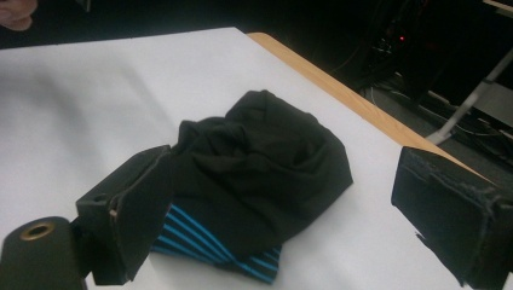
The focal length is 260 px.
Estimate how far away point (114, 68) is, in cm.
43.2
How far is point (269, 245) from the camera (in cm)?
22.5
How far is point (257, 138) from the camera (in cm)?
24.0
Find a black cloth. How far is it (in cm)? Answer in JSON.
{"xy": [260, 172], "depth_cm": 22.1}
